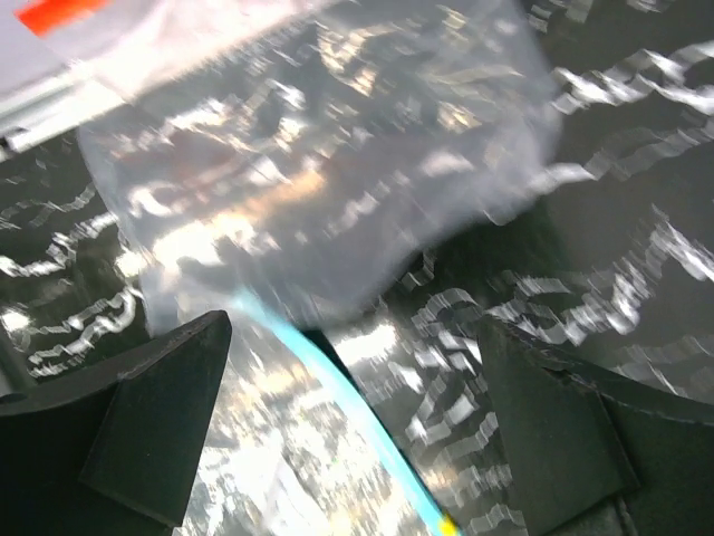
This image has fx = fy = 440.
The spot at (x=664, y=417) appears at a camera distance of 2.7 inches.
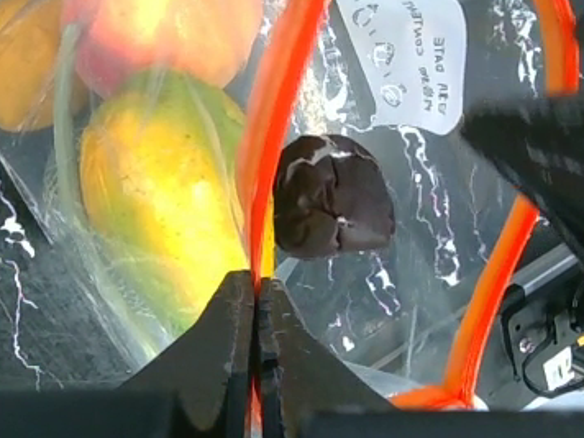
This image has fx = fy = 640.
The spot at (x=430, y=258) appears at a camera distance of 20.1 inches.
